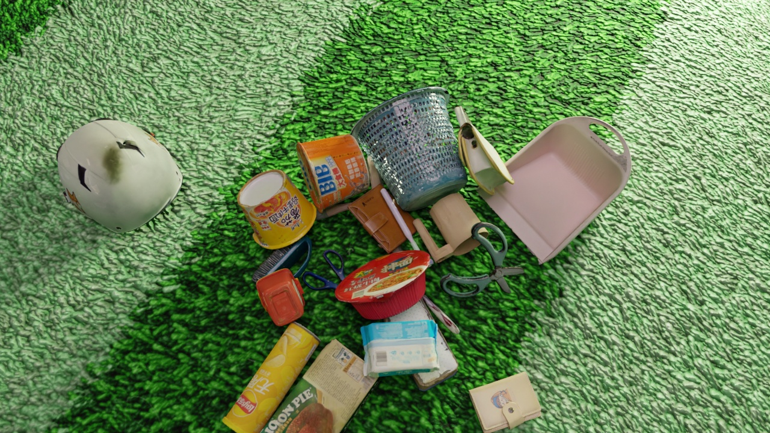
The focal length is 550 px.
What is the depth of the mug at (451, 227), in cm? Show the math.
Opposite edges: (423, 243), (475, 214)
True span ≈ 12.2 cm
Apparent span = √((475 − 423)² + (243 − 214)²) = 60 px
Depth = focal length × true span ÷ apparent span = 550 × 12.2 ÷ 60 = 111.8 cm
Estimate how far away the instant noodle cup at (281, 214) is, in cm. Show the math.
Opposite edges: (247, 181), (299, 239)
True span ≈ 15.7 cm
Apparent span = √((299 − 247)² + (239 − 181)²) = 78 px
Depth = focal length × true span ÷ apparent span = 550 × 15.7 ÷ 78 = 110.7 cm
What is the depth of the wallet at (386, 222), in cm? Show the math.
Opposite edges: (362, 195), (405, 241)
True span ≈ 13.1 cm
Apparent span = √((405 − 362)² + (241 − 195)²) = 63 px
Depth = focal length × true span ÷ apparent span = 550 × 13.1 ÷ 63 = 114.4 cm
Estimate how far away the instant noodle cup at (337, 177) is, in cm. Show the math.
Opposite edges: (298, 142), (321, 212)
True span ≈ 15.0 cm
Apparent span = √((321 − 298)² + (212 − 142)²) = 74 px
Depth = focal length × true span ÷ apparent span = 550 × 15.0 ÷ 74 = 111.5 cm
